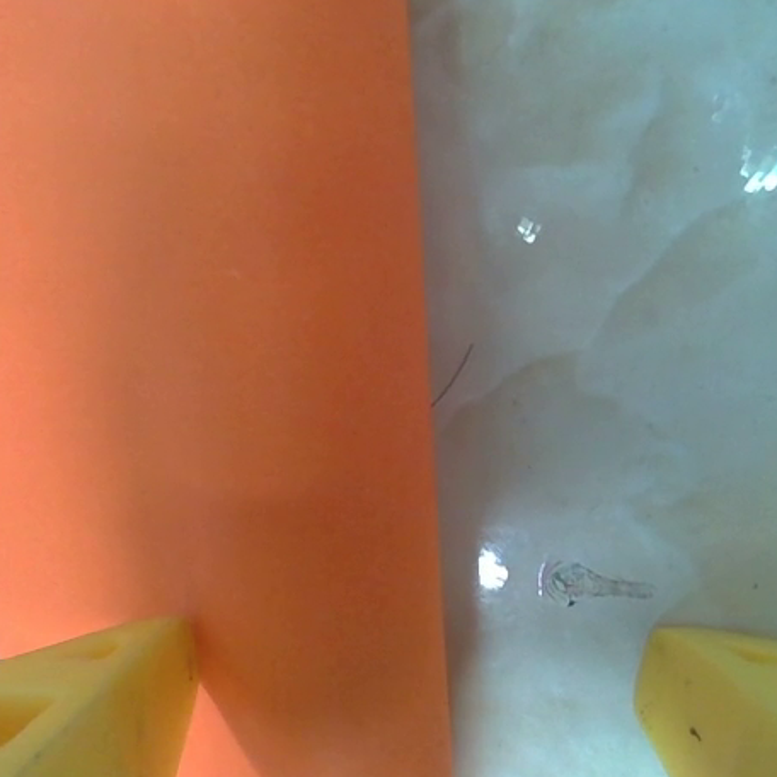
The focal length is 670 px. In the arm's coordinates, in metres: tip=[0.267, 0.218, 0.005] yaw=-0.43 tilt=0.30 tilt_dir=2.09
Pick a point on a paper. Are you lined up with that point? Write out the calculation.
Paper: at (167, 317)
Going straight down, the gripper lands at: (429, 647)
Gap right in the image ≈ -0.032 m
Gap up in the image ≈ 0.046 m
Image right, in the arm's axes = (cos(yaw), sin(yaw)) = (cos(-0.43), sin(-0.43)) = (0.909, -0.417)
Image up, in the arm's axes = (-sin(yaw), cos(yaw)) = (0.417, 0.909)
Move = gap right * image right + gap up * image up = -0.032 * (0.909, -0.417) + 0.046 * (0.417, 0.909) = (-0.010, 0.055) m
New position = tip + move = (0.267, 0.218) + (-0.010, 0.055) = (0.257, 0.273) m
Distance to move = sqrt((-0.010)^2 + 0.055^2) = 0.056 m
Lined up (within 0.02 m)? 0.056 >= 0.02, so no
